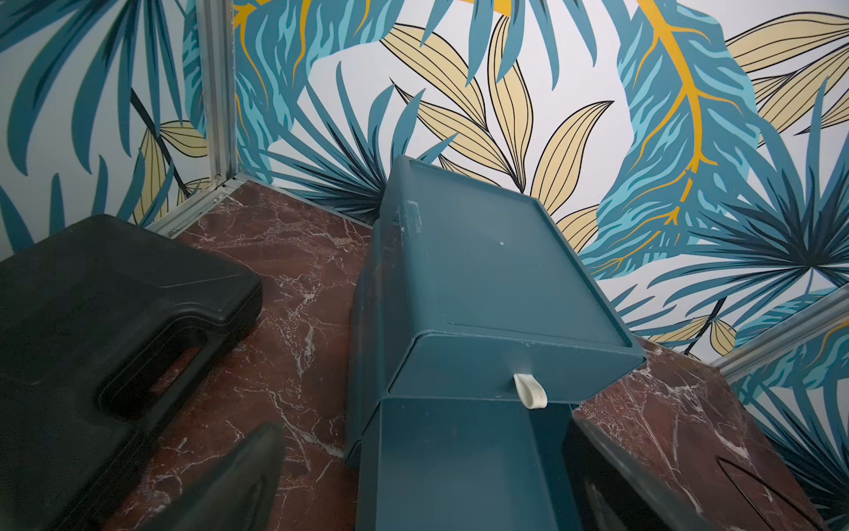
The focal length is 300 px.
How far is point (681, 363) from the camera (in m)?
0.667
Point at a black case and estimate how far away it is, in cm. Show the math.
Position in the image: (113, 297)
Edges: (130, 224), (130, 489)
Size in the image = 489 - 224 = 265 px
True size: about 23.8 cm
Distance from the camera = focal length * true size / size in the image = 300 * 23.8 / 265 = 26.9 cm
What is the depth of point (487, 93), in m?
0.465
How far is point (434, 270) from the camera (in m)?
0.202
